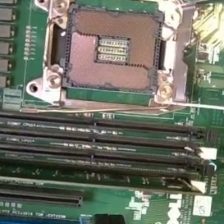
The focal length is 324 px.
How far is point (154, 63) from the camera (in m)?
0.204
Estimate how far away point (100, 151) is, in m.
0.208
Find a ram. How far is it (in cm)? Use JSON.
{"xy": [86, 173], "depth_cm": 19.6}
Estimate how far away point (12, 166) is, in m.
0.199
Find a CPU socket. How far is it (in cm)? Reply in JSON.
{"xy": [111, 50], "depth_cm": 20.5}
